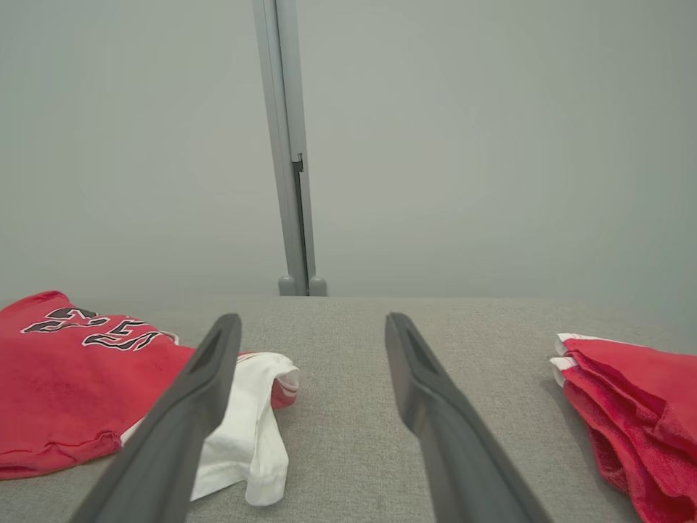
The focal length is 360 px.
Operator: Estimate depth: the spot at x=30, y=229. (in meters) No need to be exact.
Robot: About 0.78 meters.
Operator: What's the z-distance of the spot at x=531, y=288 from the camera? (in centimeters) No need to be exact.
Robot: The depth is 77 centimeters.
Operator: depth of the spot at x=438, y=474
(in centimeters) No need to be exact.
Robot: About 7 centimeters.
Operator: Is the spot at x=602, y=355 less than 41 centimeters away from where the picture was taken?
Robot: yes
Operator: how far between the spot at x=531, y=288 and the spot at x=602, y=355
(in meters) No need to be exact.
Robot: Straight line: 0.51 meters.
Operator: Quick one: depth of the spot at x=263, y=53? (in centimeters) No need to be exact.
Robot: Estimated at 62 centimeters.
